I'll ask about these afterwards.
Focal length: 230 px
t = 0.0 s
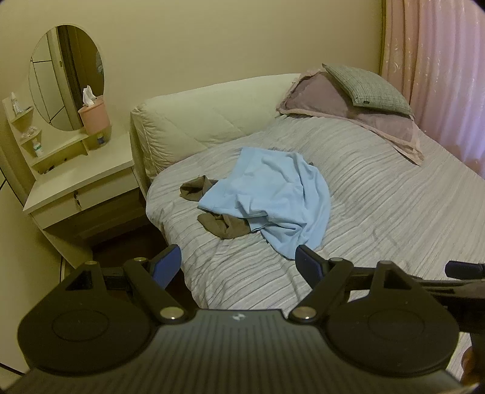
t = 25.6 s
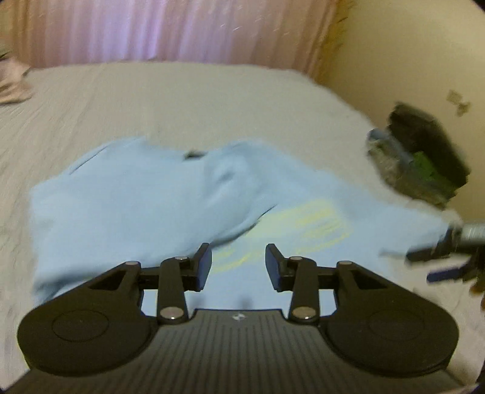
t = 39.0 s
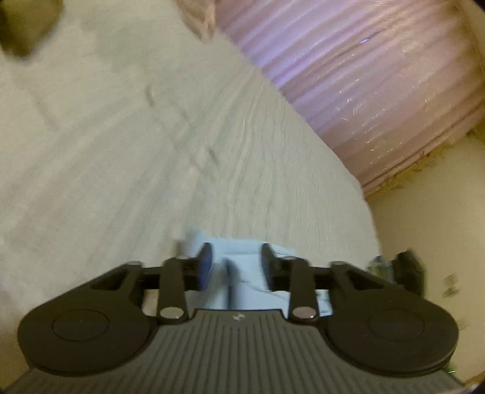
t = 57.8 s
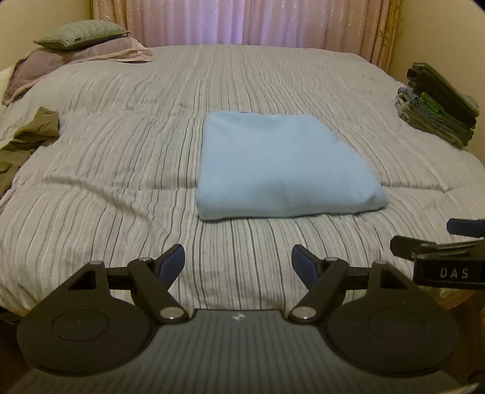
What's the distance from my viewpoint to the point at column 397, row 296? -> Estimated at 2.2 in.
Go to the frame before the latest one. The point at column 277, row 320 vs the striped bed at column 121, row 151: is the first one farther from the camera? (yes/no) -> No
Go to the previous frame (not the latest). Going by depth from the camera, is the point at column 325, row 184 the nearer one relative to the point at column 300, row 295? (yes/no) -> No
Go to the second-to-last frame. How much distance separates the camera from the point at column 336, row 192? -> Around 33.8 in.
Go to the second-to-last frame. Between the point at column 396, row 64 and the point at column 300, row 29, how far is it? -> It's about 31.0 in.
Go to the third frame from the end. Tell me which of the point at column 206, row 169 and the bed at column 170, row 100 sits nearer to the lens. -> The point at column 206, row 169 is nearer the lens.
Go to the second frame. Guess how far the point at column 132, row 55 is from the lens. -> Approximately 44.8 in.
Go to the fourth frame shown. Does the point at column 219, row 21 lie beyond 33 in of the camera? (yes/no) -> Yes
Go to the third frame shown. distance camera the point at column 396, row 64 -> Estimated at 47.3 in.
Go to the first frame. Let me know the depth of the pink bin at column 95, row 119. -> Roughly 31.6 in.
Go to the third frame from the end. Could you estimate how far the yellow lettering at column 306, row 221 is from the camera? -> It's about 13.0 in away.
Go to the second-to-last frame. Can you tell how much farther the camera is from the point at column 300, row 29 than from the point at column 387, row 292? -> It's 46.1 in deeper.
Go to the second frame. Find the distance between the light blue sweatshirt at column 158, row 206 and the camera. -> The camera is 11.3 in from the light blue sweatshirt at column 158, row 206.
